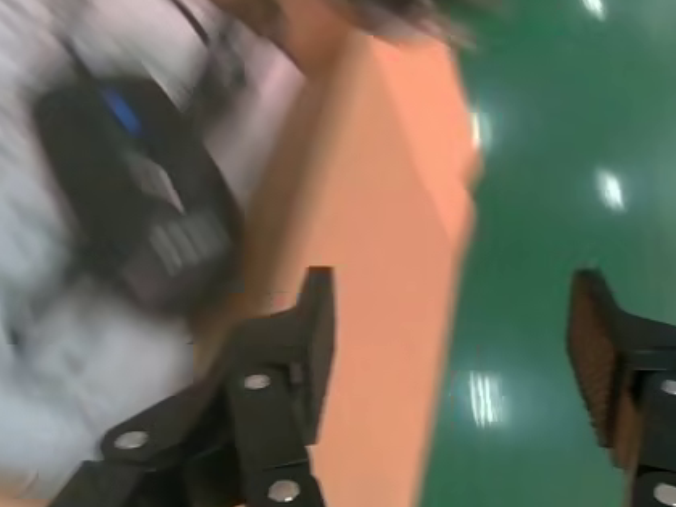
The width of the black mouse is 6 cm.
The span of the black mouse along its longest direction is 10 cm.
